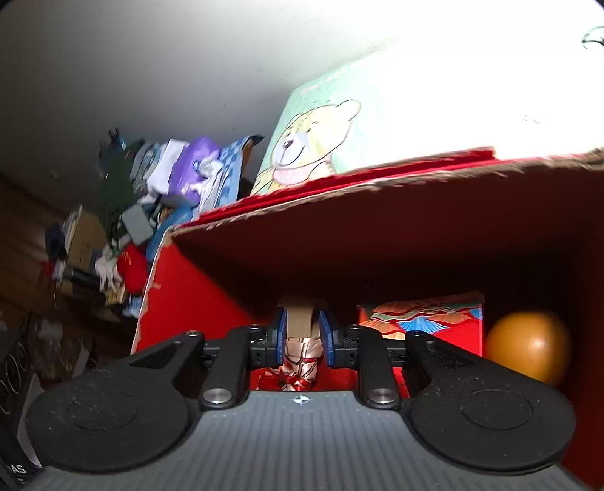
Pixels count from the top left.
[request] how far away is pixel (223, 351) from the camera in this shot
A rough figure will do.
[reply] 8 cm
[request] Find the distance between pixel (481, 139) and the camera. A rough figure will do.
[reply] 22 cm
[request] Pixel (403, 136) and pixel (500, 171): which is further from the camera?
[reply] pixel (403, 136)
